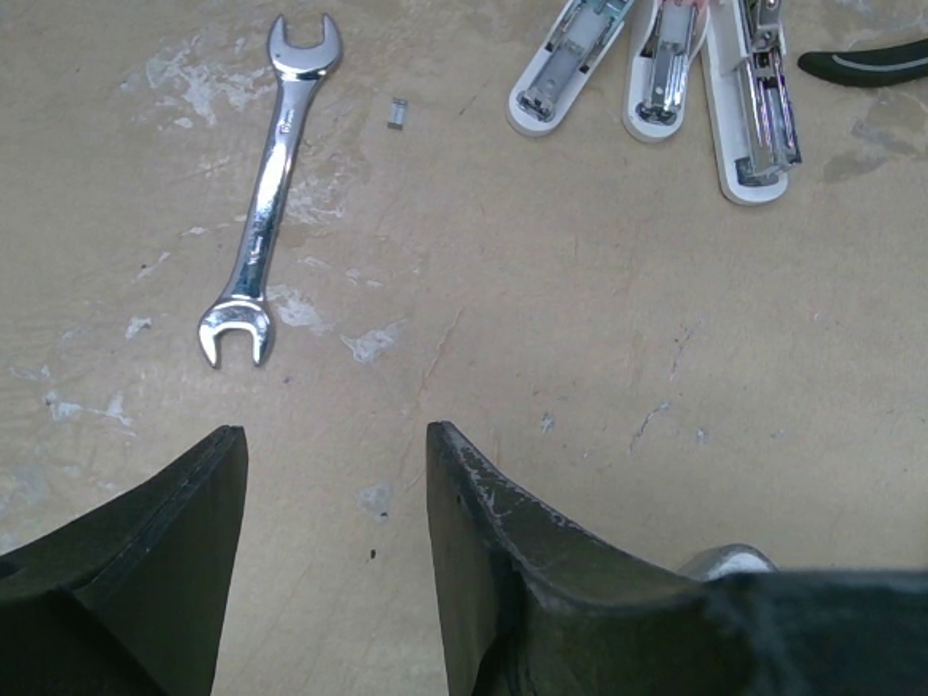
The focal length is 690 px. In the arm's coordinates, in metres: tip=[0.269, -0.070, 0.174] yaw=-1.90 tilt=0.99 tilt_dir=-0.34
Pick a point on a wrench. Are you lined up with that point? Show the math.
Wrench: at (237, 312)
Where the gripper would land, going straight down: (346, 432)
Error right in the picture ≈ -0.049 m
Error up in the picture ≈ 0.052 m
Picture right, in the arm's axes = (cos(yaw), sin(yaw)) = (cos(-1.90), sin(-1.90)) = (-0.323, -0.946)
Picture up, in the arm's axes = (-sin(yaw), cos(yaw)) = (0.946, -0.323)
Move = error right × picture right + error up × picture up = -0.049 × (-0.323, -0.946) + 0.052 × (0.946, -0.323) = (0.065, 0.030) m
New position = tip + move = (0.269, -0.070) + (0.065, 0.030) = (0.334, -0.040) m
Distance to move = √(0.065² + 0.030²) = 0.072 m
Lined up (within 0.02 m)? 0.072 ≥ 0.02, so no
